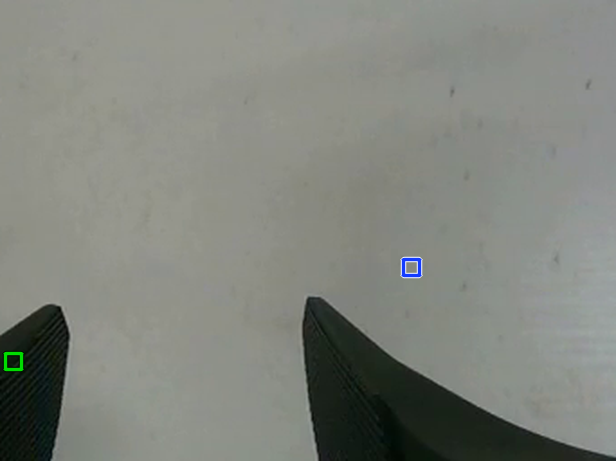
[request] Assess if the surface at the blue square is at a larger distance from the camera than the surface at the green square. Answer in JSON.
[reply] {"result": true}
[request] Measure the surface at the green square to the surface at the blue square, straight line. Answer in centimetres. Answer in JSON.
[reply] {"result_cm": 21.9}
